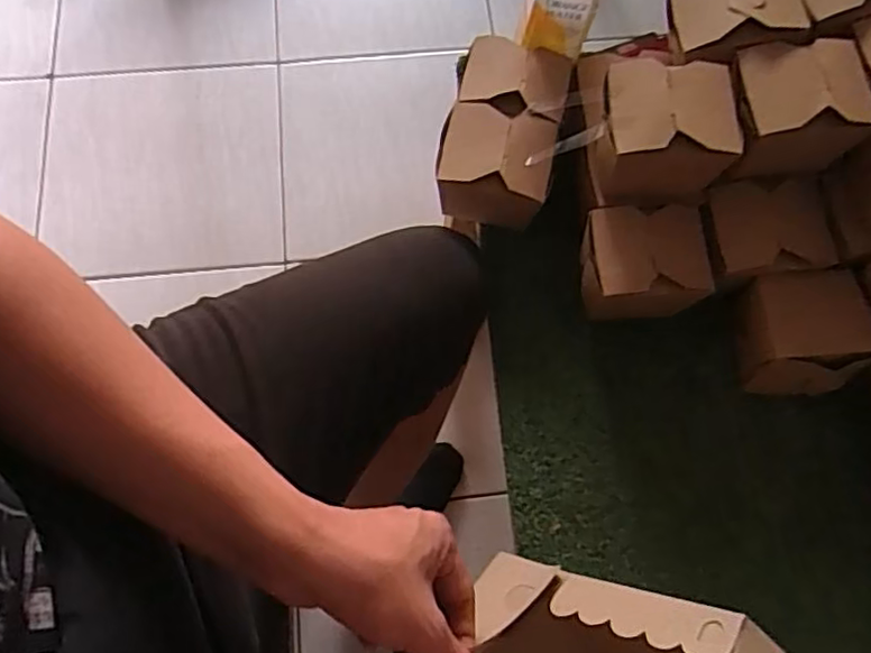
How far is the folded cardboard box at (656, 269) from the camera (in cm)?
62.3
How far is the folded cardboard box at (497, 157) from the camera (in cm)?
64.6
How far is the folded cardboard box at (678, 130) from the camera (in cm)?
58.0
